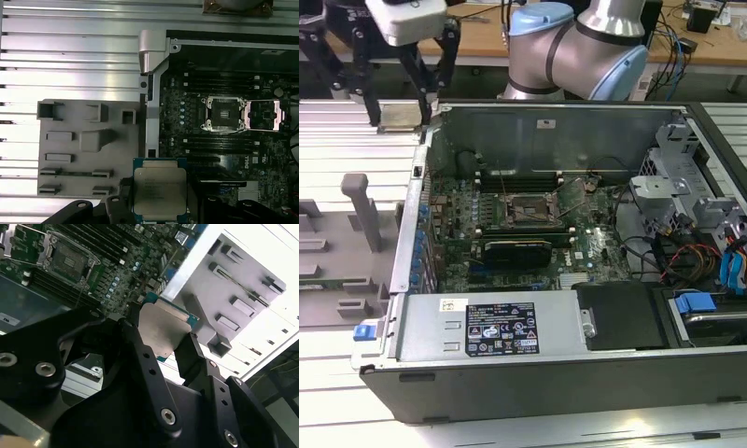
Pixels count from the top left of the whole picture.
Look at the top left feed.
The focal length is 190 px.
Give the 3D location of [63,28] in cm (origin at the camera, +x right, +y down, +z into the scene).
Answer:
(-19.4, -19.4, 41.5)

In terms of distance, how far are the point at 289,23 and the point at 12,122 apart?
2.185 ft

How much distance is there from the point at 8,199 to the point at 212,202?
0.472 meters

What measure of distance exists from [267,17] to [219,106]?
241 mm

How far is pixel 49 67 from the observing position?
41.1 cm

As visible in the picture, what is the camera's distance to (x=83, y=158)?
1.305 ft

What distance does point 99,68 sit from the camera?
0.412m

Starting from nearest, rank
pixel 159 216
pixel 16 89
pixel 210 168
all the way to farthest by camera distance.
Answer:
pixel 159 216, pixel 210 168, pixel 16 89

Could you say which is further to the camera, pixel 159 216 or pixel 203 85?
pixel 203 85

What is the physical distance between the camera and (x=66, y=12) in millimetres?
416

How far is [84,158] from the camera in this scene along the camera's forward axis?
39.8cm

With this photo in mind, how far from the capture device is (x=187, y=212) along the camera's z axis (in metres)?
0.146

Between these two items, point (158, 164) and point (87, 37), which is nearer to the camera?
point (158, 164)

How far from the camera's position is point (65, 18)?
0.416 metres

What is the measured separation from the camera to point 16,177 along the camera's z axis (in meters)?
0.402

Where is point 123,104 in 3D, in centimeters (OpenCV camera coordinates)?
(-5.6, -2.1, 40.4)

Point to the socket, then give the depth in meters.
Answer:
(224,114), 0.390 meters

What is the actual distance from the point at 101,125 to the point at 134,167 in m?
0.267
